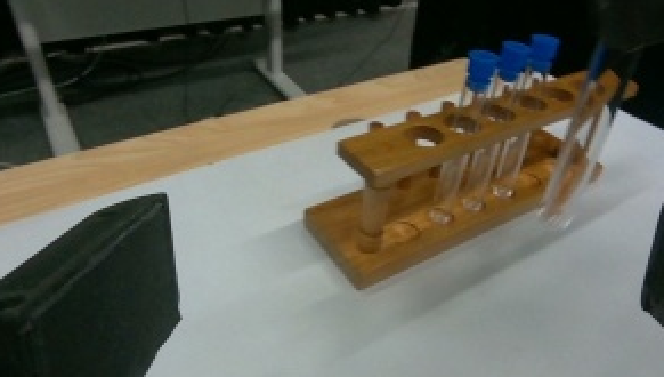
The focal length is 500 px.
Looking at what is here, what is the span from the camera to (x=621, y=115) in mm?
493

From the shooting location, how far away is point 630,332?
0.905 feet

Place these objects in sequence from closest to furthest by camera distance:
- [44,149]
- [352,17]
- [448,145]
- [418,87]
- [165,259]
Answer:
[165,259], [448,145], [418,87], [44,149], [352,17]

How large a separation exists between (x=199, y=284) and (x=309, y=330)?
0.238ft

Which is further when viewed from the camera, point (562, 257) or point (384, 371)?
point (562, 257)

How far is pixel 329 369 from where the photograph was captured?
252mm

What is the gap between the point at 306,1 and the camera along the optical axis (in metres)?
2.37

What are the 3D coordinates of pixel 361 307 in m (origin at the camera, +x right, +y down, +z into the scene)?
(0.018, 0.069, 0.285)

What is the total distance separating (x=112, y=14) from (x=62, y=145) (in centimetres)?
43.6

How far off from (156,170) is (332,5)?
2.24 metres

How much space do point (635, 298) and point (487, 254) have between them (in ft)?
0.31

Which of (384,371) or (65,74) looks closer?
(384,371)

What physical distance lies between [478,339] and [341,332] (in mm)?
76

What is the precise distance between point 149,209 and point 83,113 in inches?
70.24

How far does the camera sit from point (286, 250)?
319 millimetres

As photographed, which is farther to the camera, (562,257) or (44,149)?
(44,149)

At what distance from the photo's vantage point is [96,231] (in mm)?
75

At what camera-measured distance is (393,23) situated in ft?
8.33

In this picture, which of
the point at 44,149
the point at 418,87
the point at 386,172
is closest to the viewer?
the point at 386,172

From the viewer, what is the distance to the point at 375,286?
0.975 feet

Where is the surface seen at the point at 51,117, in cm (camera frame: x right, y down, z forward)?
(-85.4, -21.5, 156.6)

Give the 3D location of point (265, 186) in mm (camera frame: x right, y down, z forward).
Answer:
(-48, -2, 372)

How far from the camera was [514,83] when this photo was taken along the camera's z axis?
289 mm
